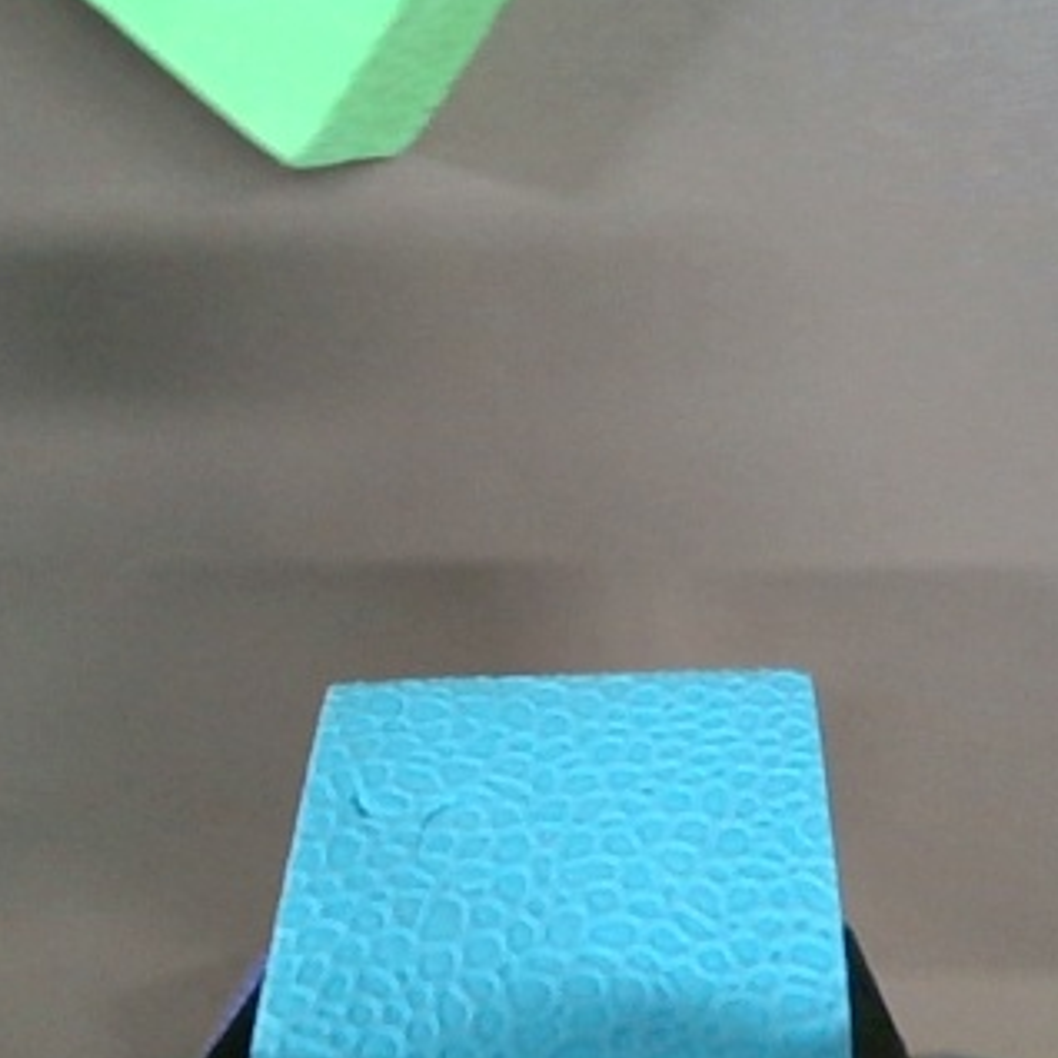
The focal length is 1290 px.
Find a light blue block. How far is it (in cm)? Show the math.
Location: (553, 1036)
Endpoints: (264, 986), (846, 986)
Size in the image = 846 − 264 = 582 px
Actual size ≈ 5.4 cm
Depth = focal length × actual size ÷ size in the image = 1290 × 5.4 ÷ 582 = 12.0 cm
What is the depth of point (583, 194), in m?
0.22
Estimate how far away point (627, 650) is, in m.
0.25
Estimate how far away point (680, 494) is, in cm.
23.7
